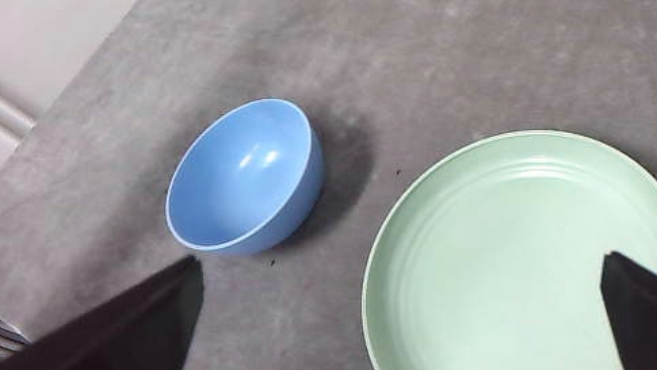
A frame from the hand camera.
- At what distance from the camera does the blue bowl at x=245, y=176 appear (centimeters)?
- approximately 53.5 centimeters
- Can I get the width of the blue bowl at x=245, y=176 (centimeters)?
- approximately 13.1 centimeters
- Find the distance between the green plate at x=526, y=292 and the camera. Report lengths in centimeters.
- approximately 37.1 centimeters
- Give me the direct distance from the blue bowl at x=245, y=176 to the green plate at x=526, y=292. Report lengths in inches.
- approximately 10.8 inches
